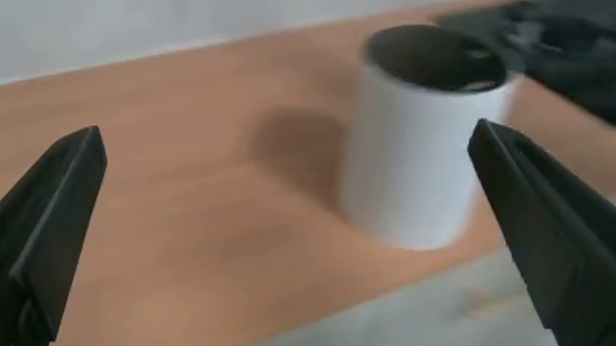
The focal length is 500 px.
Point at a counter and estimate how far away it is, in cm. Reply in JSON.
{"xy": [166, 218], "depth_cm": 58.2}
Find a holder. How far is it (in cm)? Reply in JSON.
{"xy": [423, 132], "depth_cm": 45.7}
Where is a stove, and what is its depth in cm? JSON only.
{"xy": [593, 34], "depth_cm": 96.8}
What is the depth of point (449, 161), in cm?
47.4
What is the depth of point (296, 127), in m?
0.72
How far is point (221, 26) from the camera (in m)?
0.94
